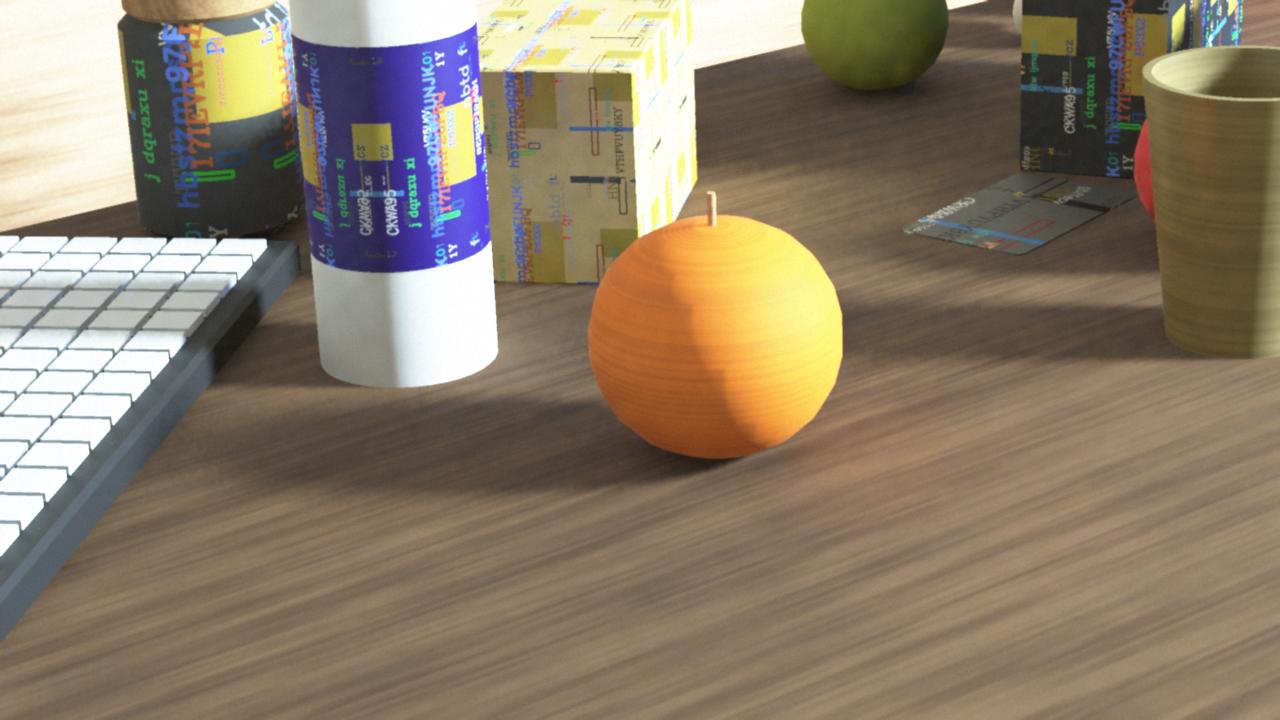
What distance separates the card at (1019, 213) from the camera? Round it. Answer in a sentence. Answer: It's roughly 1.01 m from the lens.
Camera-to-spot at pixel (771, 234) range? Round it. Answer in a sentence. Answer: Its depth is about 0.79 m.
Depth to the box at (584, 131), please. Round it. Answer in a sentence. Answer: It's 0.93 m away.
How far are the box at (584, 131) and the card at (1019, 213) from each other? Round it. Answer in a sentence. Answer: It's about 0.18 m.
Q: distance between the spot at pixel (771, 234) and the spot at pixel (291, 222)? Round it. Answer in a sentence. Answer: They're about 0.29 m apart.
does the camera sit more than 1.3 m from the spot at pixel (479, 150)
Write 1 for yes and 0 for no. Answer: 0
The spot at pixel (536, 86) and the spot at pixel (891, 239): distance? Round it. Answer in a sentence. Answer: It's about 0.15 m.
